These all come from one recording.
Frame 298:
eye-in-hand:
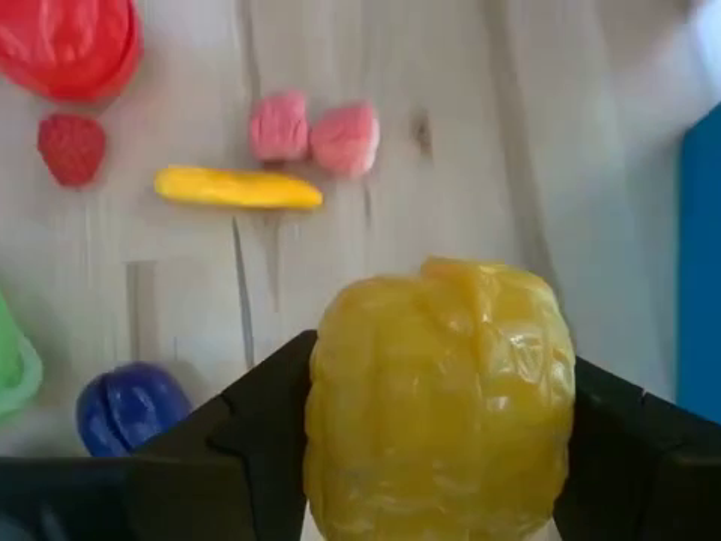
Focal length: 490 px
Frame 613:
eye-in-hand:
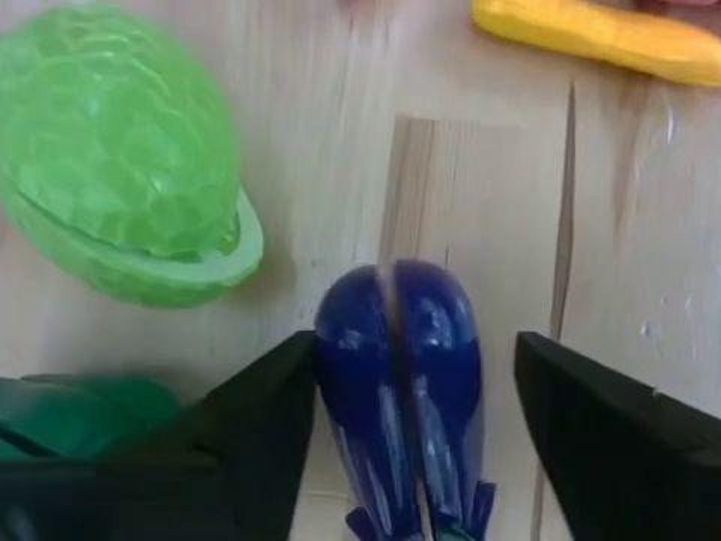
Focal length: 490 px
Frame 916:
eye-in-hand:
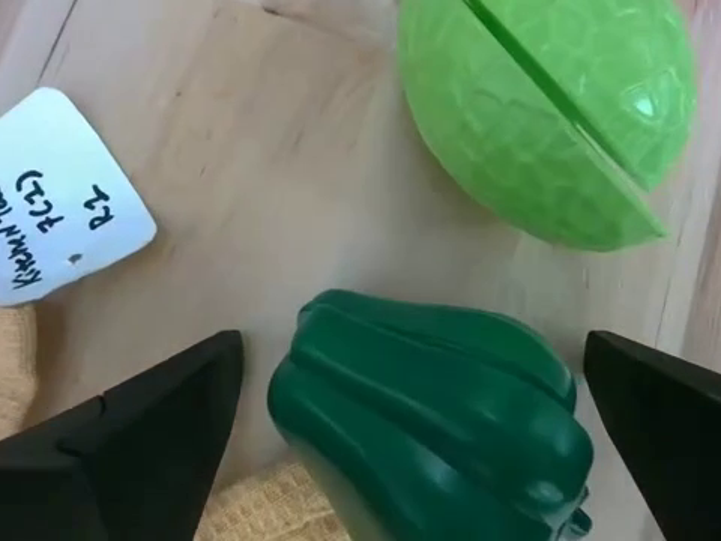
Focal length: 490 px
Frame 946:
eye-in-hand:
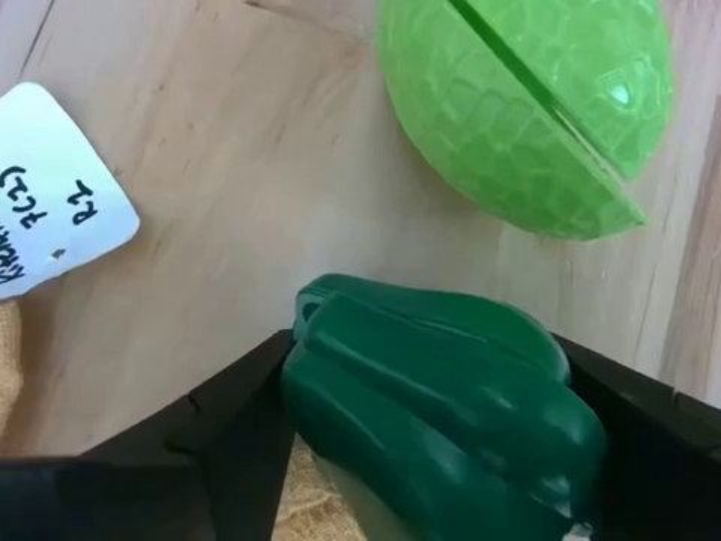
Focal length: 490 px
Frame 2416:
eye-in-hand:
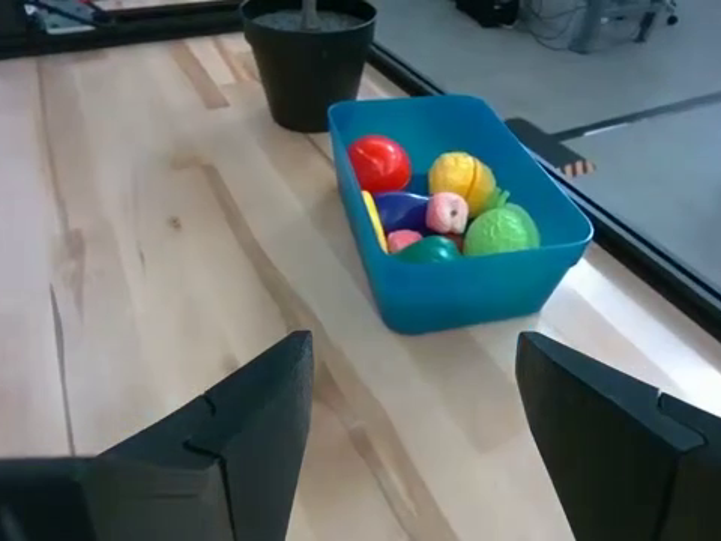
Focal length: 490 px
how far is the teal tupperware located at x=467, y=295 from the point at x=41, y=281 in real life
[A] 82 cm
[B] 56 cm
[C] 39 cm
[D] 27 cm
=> D
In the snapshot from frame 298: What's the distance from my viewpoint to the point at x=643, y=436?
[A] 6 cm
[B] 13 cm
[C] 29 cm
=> A
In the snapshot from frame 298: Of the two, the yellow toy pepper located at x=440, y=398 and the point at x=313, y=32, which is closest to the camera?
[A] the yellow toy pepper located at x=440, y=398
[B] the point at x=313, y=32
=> A
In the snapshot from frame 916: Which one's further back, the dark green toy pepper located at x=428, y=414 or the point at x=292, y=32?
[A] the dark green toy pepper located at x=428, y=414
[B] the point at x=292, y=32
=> B
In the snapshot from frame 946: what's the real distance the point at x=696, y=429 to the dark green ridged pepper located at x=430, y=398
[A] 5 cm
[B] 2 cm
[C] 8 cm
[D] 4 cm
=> D
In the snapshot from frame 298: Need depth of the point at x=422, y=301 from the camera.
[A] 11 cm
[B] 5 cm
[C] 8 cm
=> C
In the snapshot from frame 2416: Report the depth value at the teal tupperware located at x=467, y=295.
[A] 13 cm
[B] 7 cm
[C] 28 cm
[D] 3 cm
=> C
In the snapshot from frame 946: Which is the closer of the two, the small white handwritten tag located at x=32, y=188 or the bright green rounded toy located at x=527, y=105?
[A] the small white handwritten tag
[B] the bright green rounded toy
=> B
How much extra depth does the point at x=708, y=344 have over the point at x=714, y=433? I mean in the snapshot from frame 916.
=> 4 cm.
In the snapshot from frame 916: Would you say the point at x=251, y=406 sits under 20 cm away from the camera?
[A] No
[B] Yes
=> B
